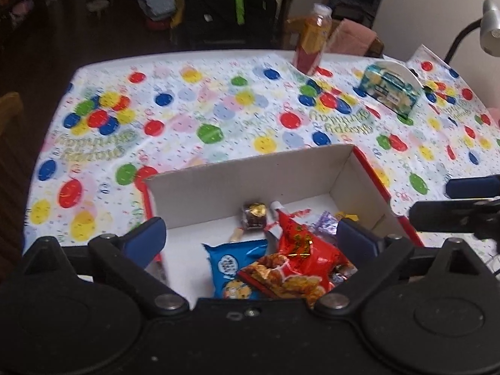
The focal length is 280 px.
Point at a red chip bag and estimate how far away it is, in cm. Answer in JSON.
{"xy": [298, 247], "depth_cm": 26.4}
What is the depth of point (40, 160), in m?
0.385
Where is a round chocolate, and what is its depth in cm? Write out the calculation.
Location: (254, 214)
Opposite edges: (253, 231), (254, 202)
Size in pixels = sqrt((254 - 253)^2 + (231 - 202)^2) = 29 px
Real size ≈ 3.9 cm
Depth = focal length * real size / size in pixels = 280 * 3.9 / 29 = 37.7 cm
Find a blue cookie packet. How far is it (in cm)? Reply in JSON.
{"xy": [230, 260], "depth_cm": 26.5}
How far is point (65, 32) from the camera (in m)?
2.269
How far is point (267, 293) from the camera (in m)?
0.252
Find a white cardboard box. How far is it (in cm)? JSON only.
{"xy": [243, 185], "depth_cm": 34.7}
